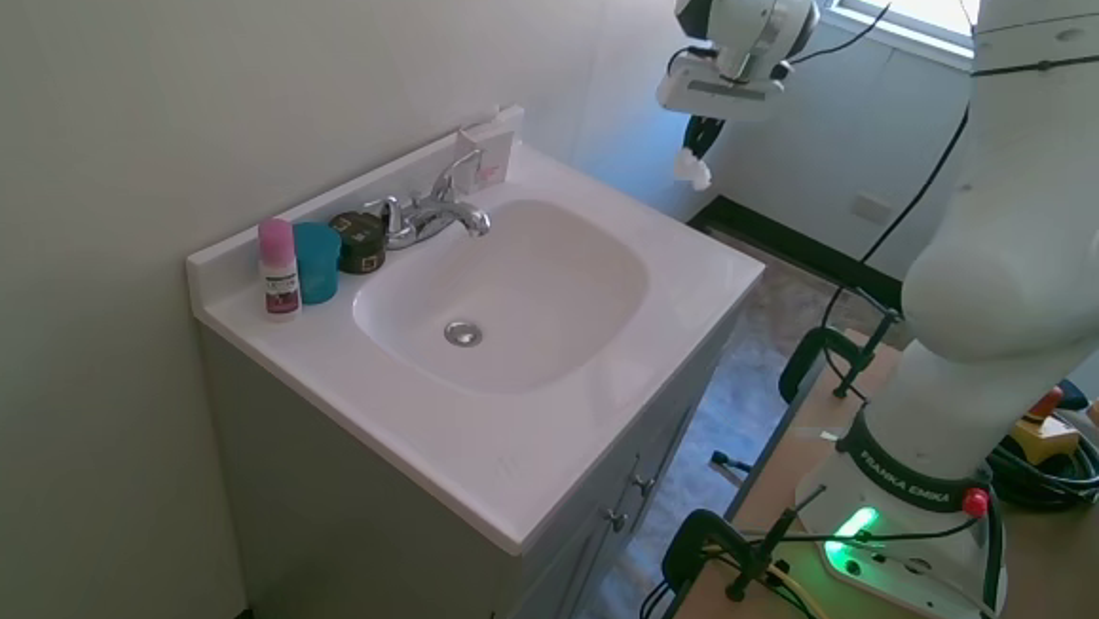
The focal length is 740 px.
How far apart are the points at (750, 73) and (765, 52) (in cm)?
10.5
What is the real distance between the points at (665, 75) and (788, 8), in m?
0.21
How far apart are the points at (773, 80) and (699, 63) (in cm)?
12.2
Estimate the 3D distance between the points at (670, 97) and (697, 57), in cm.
6.6
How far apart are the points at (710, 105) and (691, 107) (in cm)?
3.1
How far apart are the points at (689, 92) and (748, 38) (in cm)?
15.4
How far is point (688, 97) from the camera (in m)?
1.12
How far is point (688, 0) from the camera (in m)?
0.96
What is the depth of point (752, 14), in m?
0.95
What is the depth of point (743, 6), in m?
0.94
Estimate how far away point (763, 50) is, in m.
0.98
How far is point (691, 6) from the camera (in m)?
0.95
